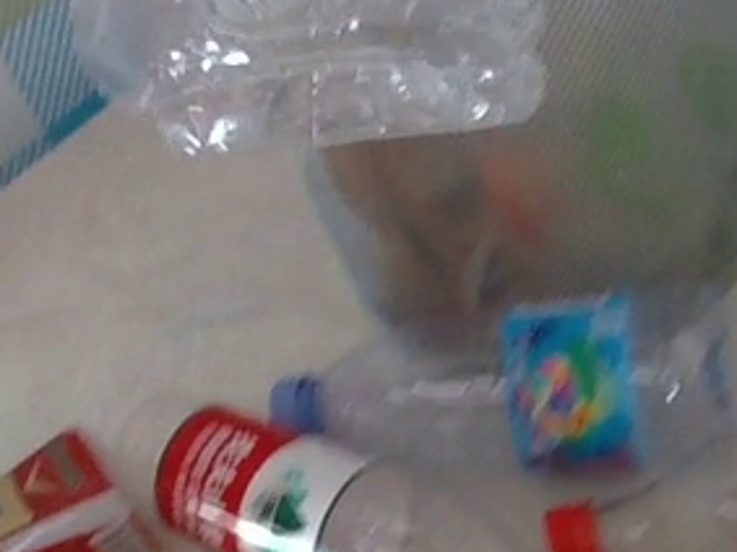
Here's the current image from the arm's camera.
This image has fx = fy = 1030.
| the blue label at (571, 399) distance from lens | 388 mm |
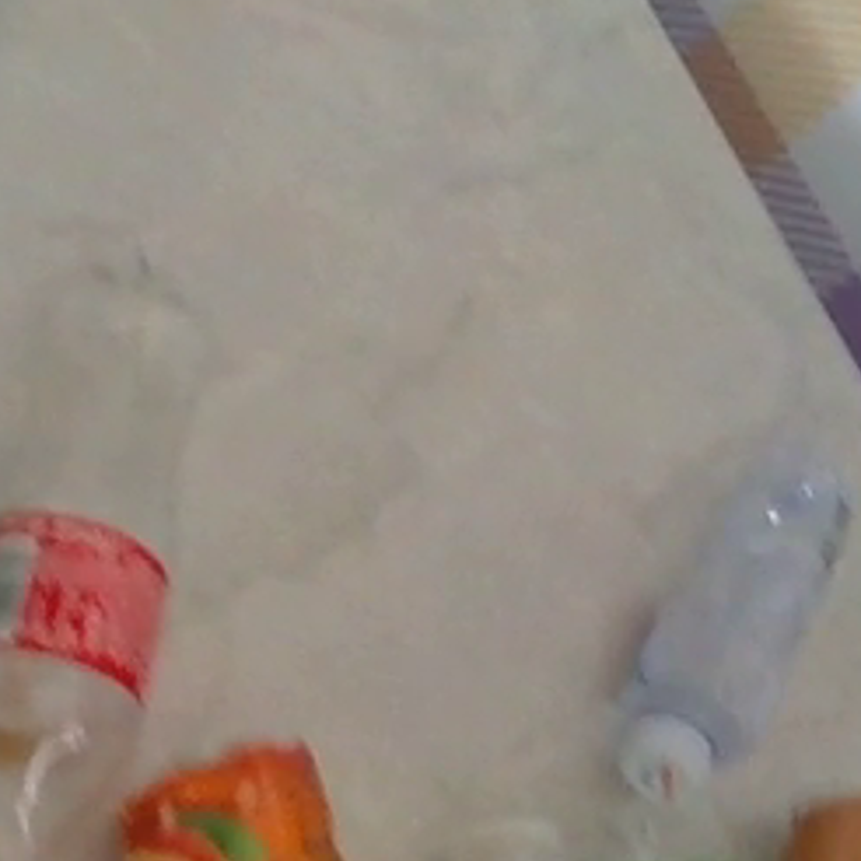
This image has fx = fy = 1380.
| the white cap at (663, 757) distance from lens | 519 mm |
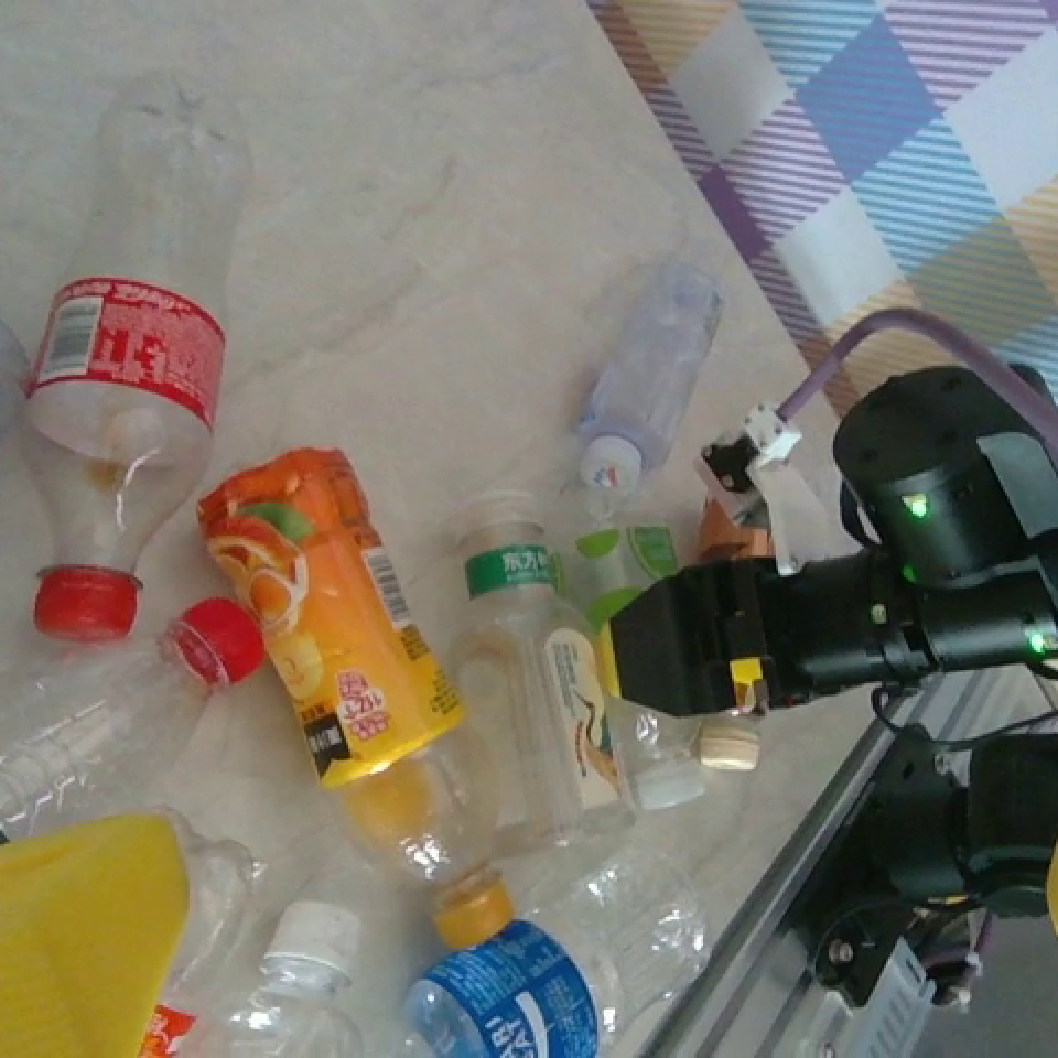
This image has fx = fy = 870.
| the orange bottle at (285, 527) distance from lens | 324 mm |
